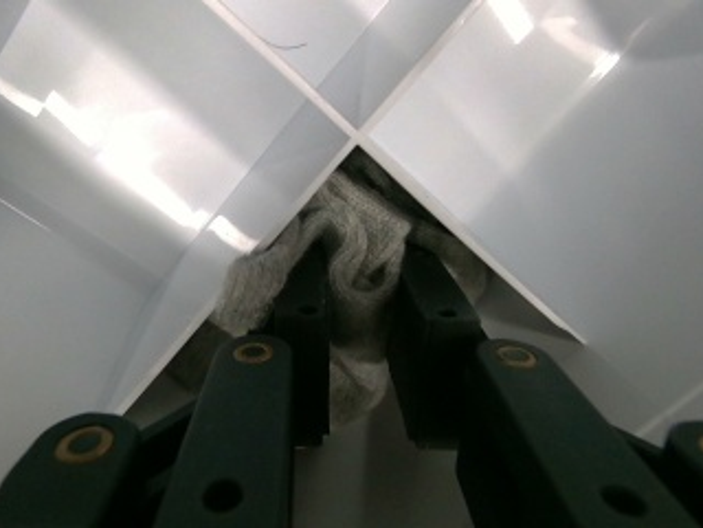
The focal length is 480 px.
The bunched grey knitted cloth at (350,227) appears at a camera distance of 0.092 m.
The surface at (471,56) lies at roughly 0.120 m from the camera.
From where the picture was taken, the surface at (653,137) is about 0.112 m away.
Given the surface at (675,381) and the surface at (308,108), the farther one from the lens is the surface at (308,108).
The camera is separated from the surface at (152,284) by 0.131 m.
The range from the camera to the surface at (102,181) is 0.117 m.
